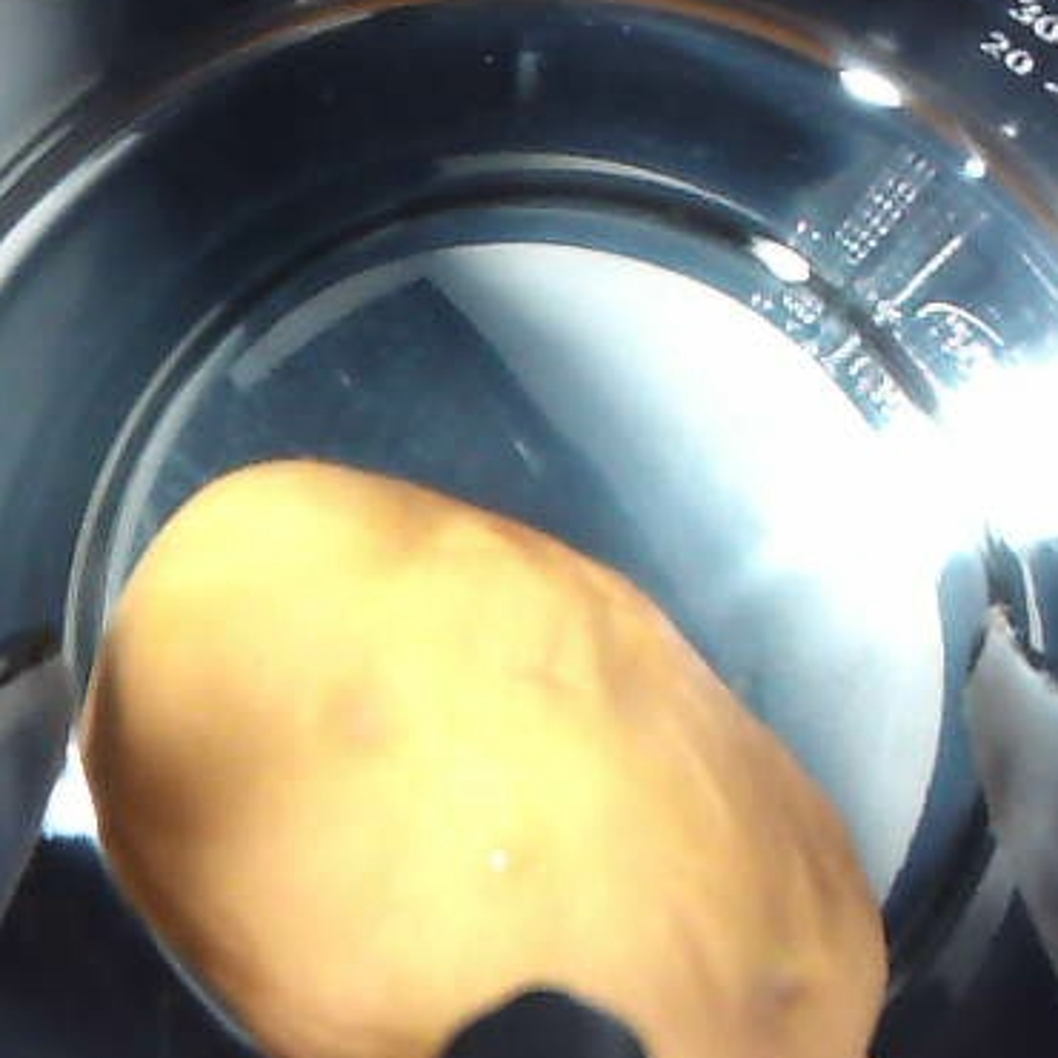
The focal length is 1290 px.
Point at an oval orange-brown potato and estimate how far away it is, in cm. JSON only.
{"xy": [421, 773], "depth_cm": 11.4}
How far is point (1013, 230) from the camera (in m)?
0.173
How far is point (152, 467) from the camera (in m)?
0.190
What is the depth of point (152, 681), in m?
0.119
